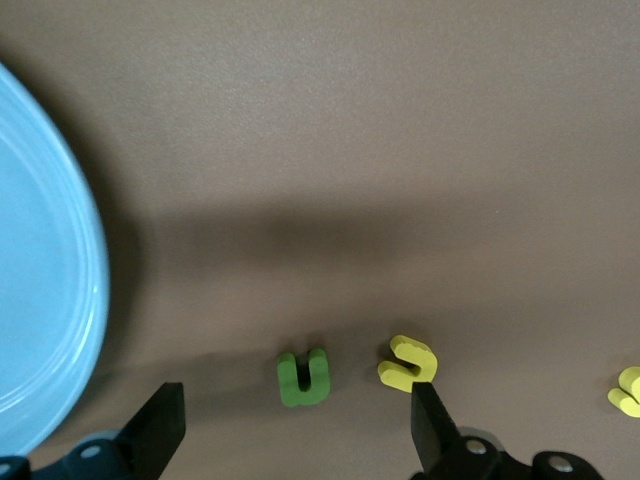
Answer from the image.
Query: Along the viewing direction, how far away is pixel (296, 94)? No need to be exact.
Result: 16 cm
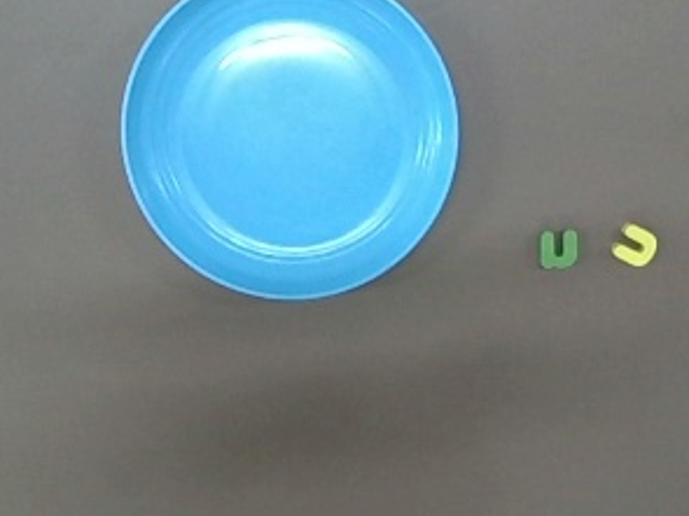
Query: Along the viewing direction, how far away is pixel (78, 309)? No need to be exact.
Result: 57 cm
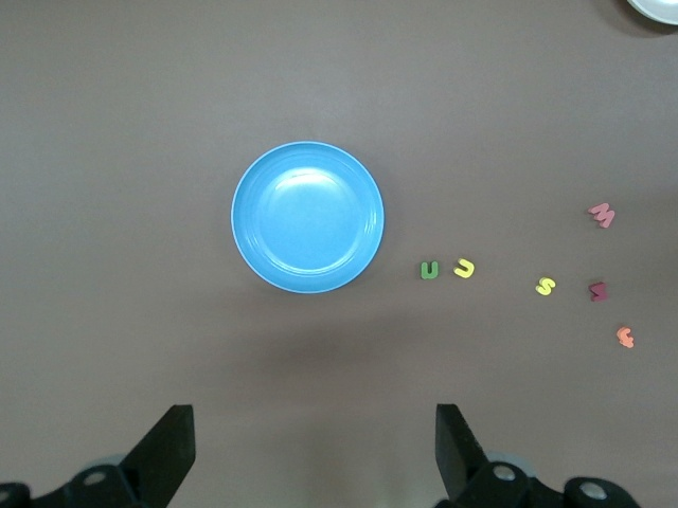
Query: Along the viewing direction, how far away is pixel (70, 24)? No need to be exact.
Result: 51 cm
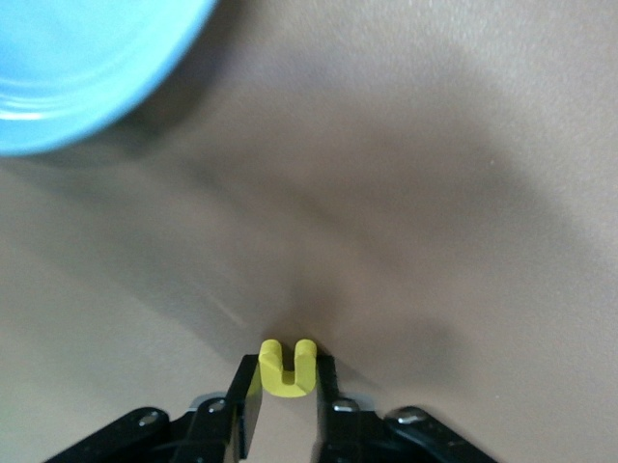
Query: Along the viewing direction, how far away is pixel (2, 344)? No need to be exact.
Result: 19 cm
